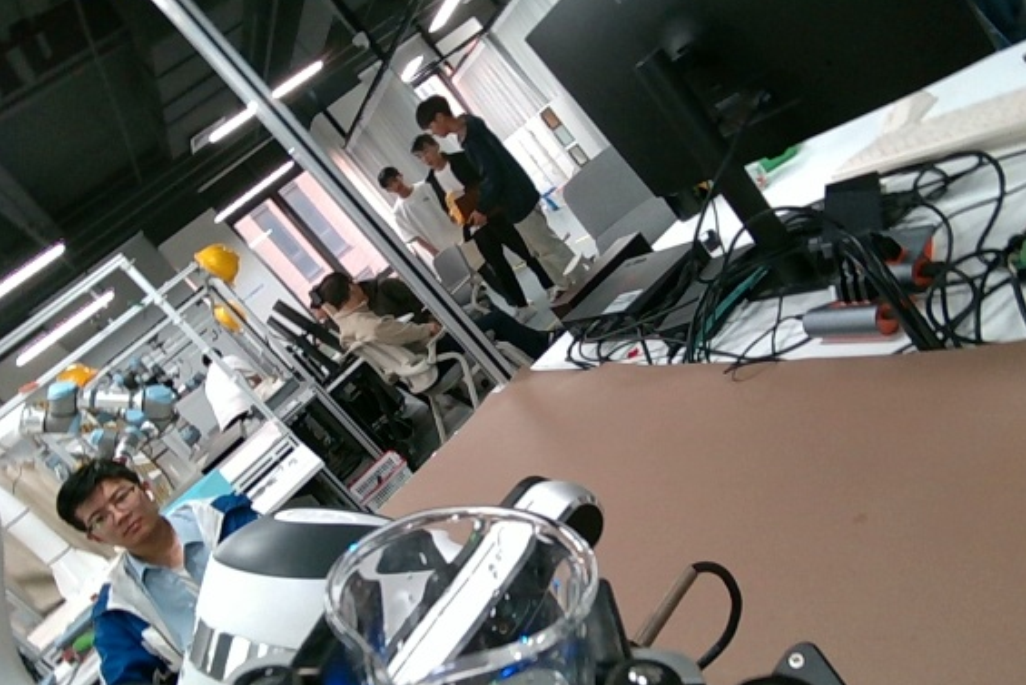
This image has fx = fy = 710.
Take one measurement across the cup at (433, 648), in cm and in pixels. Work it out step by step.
True size: about 4.4 cm
Edges: (345, 648), (587, 648)
Apparent size = 587 - 345 = 242 px
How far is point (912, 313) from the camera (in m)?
0.590
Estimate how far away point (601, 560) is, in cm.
65.6
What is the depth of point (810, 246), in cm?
81.7
